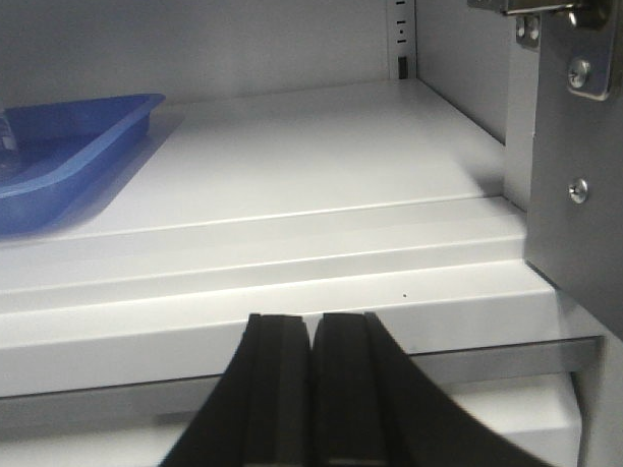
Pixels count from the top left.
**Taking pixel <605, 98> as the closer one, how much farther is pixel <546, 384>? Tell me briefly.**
Estimated 3.3 inches.

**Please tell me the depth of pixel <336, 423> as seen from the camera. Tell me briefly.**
Somewhere near 3.0 inches.

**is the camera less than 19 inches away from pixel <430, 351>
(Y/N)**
Y.

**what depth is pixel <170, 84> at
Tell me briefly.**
Maybe 22.7 inches.

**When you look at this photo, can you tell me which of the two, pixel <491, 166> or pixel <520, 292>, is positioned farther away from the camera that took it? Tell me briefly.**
Probably pixel <491, 166>.

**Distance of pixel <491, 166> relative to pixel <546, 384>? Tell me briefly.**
It comes to 4.8 inches.

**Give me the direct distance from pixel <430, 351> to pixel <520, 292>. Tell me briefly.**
It comes to 1.7 inches.

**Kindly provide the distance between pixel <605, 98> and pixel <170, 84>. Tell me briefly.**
I'd say 20.1 inches.

